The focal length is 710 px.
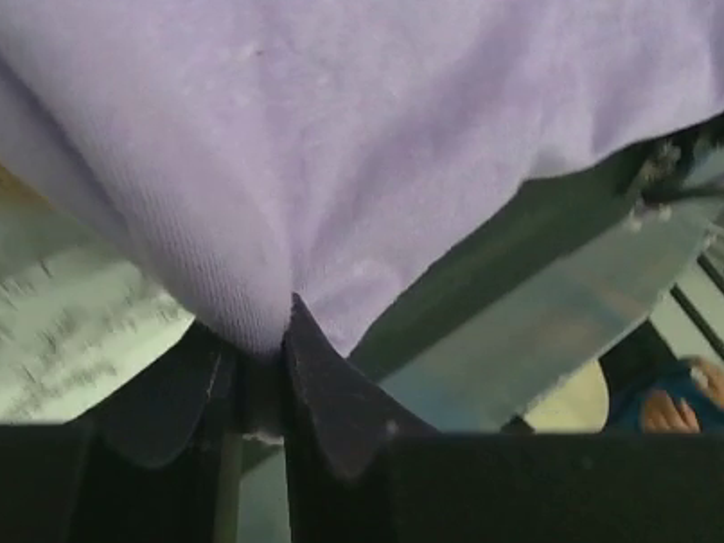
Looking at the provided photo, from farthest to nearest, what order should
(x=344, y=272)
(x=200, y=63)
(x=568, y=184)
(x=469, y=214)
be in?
(x=568, y=184)
(x=469, y=214)
(x=344, y=272)
(x=200, y=63)

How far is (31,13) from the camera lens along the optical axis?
0.269 ft

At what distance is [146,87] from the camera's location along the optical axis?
100 mm

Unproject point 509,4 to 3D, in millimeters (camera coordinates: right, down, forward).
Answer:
(34, -62, 164)

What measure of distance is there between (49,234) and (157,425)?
0.259ft

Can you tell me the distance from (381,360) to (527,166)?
6.62 inches

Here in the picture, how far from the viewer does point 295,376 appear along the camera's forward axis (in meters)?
0.096

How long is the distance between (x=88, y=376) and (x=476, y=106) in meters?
0.124

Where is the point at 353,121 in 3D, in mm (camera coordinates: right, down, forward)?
(-2, -31, 145)

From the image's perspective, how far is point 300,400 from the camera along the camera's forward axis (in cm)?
8.8

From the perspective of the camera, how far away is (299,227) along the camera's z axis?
145mm

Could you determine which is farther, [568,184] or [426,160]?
[568,184]

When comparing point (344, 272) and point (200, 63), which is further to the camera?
point (344, 272)

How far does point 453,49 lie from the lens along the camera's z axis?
0.517 ft

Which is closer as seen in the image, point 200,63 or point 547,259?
point 200,63

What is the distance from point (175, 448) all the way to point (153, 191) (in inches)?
1.92

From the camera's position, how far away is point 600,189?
406 millimetres

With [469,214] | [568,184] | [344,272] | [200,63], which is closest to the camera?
[200,63]

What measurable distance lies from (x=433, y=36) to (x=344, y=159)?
0.107ft

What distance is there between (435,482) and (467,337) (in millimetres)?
406

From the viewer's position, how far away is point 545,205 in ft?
1.169

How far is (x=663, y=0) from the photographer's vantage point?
0.212 meters

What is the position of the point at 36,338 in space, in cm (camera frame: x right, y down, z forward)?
(-7.7, 1.6, 15.9)
